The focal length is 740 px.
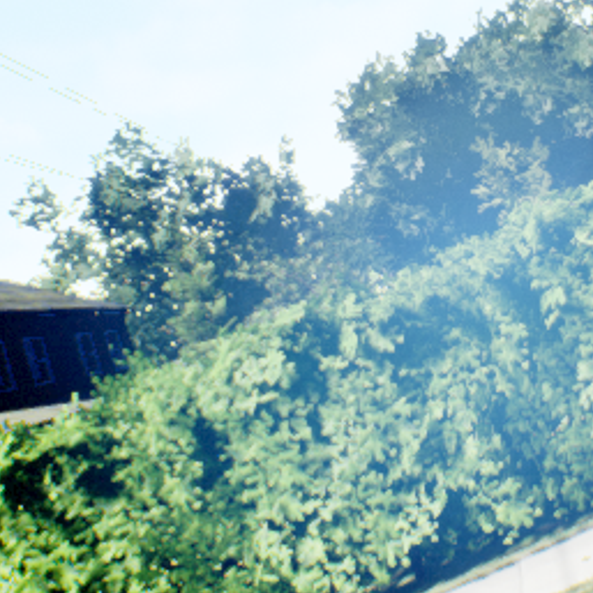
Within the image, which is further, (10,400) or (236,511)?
(10,400)

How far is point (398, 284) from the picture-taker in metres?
7.53

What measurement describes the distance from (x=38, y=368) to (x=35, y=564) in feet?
87.2

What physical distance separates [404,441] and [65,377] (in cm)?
2201

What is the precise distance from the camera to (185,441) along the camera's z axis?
27.4 ft

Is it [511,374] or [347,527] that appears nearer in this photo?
[511,374]

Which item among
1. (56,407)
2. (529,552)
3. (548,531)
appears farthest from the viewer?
(56,407)

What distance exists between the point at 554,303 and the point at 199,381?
3.91m

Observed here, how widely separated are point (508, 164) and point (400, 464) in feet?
80.7

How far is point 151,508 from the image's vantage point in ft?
29.2

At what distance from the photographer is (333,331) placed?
325 inches

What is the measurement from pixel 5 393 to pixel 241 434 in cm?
1838

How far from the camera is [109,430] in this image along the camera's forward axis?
867 cm

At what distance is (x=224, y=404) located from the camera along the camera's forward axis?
840 cm

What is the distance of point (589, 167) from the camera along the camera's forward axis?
6842 centimetres

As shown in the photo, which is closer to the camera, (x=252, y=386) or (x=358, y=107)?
(x=252, y=386)

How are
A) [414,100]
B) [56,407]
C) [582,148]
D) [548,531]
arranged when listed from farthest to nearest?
[582,148] > [414,100] > [56,407] > [548,531]

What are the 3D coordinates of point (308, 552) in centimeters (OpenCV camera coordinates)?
(23, 250, 820)

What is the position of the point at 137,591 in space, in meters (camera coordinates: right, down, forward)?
(-1.40, 2.78, 8.44)

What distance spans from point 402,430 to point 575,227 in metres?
2.79

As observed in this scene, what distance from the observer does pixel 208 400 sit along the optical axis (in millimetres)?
8445

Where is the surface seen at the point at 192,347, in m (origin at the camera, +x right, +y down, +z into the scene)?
(-8.34, 3.87, 71.47)

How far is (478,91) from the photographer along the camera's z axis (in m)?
55.4
